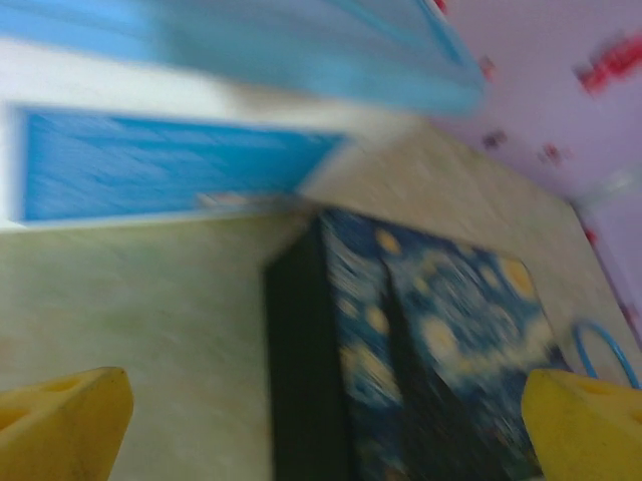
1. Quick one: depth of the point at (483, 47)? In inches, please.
21.2
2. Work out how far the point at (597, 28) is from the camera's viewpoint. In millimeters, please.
528
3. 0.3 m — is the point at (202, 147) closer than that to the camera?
yes
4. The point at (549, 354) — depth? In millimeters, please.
327
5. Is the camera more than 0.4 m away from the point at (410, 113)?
no
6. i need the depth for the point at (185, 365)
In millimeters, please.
248
